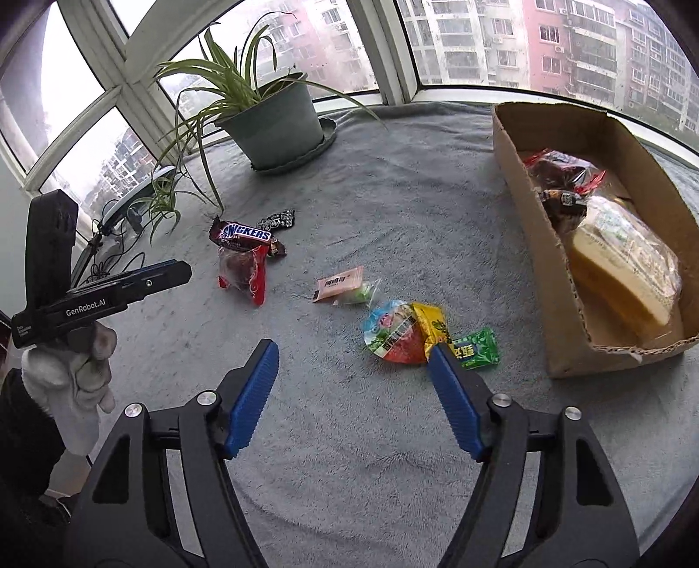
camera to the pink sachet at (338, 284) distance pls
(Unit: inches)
8.3 in
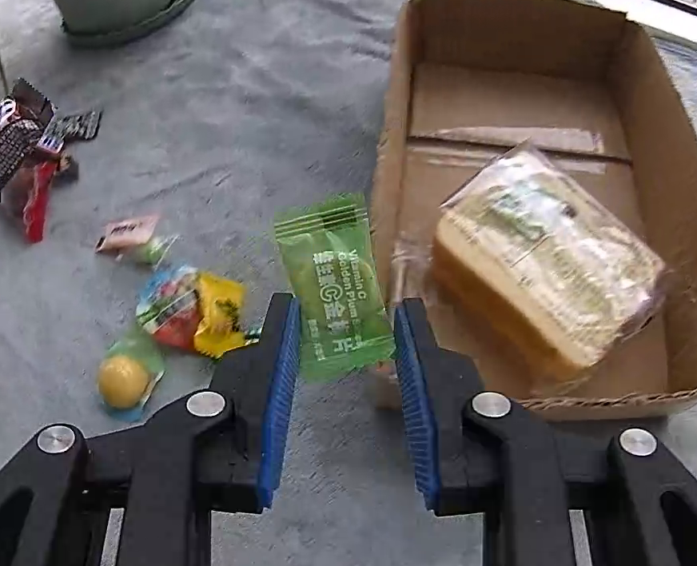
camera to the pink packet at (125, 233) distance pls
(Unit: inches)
10.7 in
